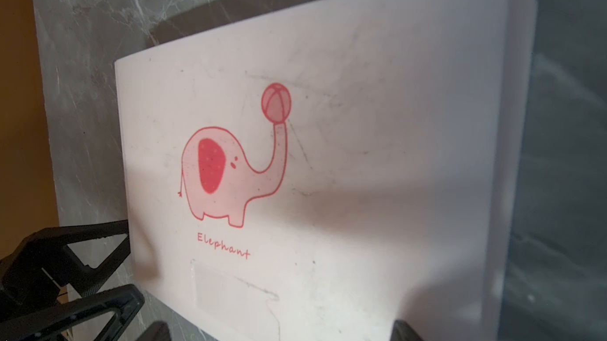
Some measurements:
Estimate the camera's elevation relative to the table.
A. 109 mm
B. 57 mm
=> A
